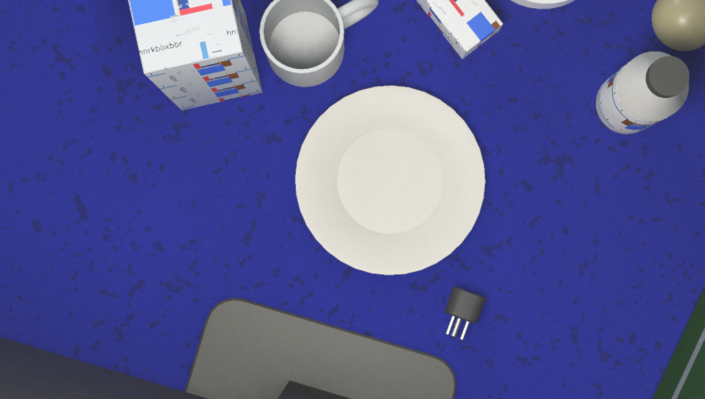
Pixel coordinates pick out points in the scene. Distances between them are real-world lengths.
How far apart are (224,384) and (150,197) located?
0.172 meters

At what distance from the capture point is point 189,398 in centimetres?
109.2

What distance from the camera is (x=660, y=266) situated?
121.5 cm

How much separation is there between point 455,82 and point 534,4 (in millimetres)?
95

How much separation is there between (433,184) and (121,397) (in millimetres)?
360

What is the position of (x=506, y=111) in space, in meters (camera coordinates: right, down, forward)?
(0.133, -0.075, 1.223)

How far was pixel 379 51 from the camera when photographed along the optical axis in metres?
1.226

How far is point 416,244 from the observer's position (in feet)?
3.957

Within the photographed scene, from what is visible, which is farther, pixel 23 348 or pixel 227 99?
pixel 227 99

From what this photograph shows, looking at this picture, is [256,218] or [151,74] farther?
[256,218]

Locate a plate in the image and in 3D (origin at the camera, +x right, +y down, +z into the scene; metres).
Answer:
[390, 179], at (0.032, -0.017, 1.216)

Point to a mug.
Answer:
[308,37]

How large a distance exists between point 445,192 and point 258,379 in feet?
0.736

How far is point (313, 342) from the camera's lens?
120.2 cm

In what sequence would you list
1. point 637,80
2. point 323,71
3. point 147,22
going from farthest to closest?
1. point 323,71
2. point 637,80
3. point 147,22

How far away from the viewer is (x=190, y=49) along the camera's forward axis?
1004 mm

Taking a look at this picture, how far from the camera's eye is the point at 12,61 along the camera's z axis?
48.27 inches

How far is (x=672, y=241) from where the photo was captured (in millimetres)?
1217

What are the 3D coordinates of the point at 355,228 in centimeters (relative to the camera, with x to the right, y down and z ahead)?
(0.2, 2.4, 121.1)
